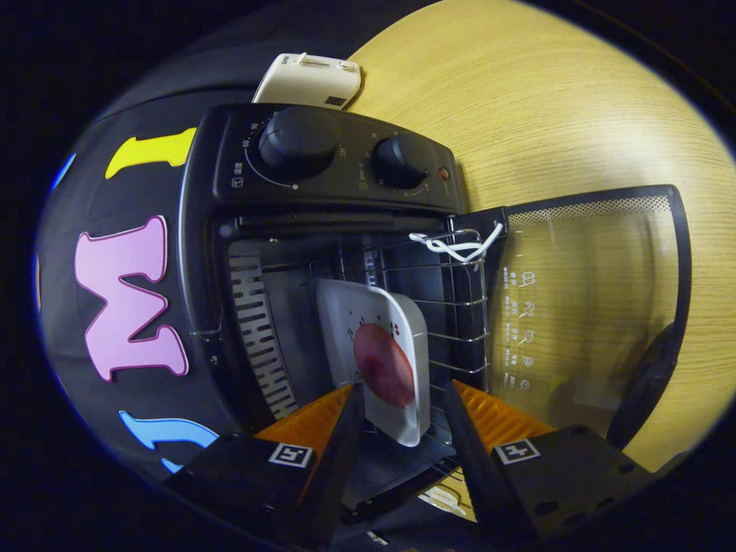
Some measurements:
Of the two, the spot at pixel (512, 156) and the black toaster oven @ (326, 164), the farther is the spot at pixel (512, 156).
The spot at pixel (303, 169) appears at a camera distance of 9.9 centimeters.
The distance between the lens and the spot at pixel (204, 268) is 8.9 centimeters.
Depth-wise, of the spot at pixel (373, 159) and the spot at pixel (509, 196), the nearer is the spot at pixel (373, 159).
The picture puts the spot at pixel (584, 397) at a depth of 12.1 centimeters.
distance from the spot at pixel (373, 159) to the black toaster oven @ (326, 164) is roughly 3.3 centimeters
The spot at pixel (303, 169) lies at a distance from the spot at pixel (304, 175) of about 0.5 centimeters.
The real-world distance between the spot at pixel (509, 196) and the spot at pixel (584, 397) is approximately 20.0 centimeters.
